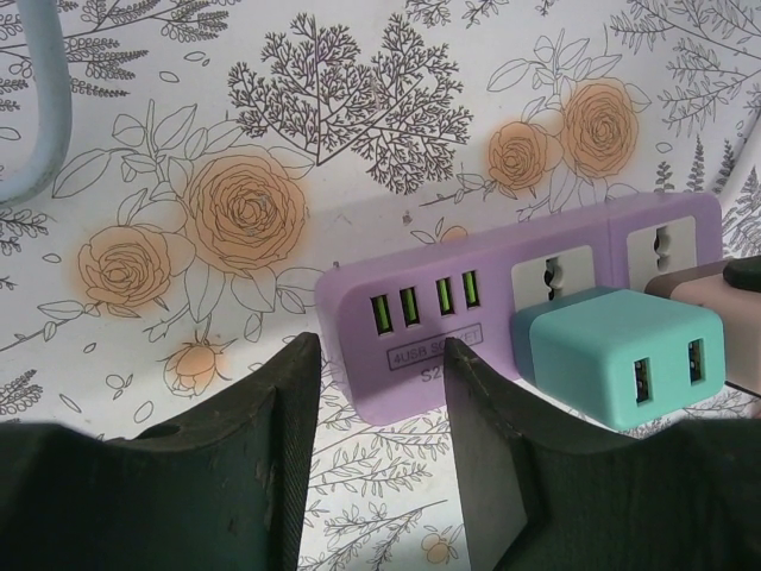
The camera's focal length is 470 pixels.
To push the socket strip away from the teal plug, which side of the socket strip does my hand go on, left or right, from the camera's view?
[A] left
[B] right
[B] right
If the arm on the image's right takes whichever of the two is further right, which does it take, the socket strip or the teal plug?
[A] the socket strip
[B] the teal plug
[B] the teal plug
